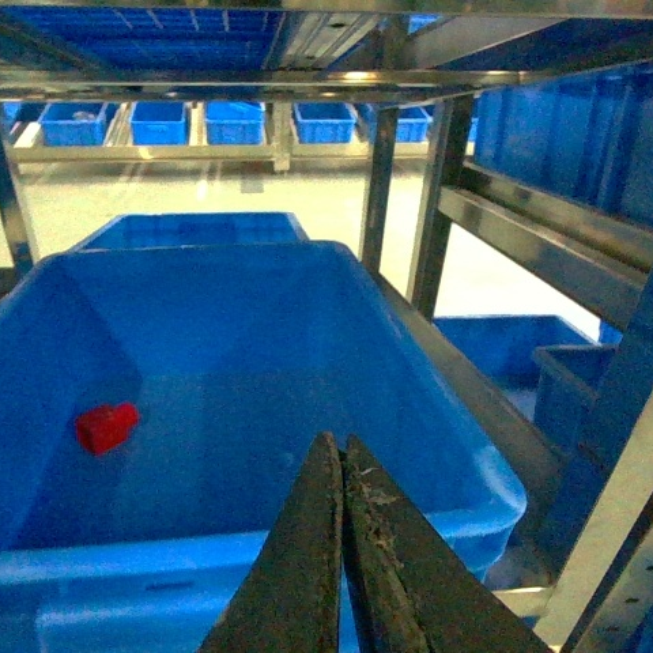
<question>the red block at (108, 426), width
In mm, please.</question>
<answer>43</answer>
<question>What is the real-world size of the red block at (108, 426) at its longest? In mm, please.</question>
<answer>64</answer>
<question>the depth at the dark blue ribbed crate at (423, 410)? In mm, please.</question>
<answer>344</answer>
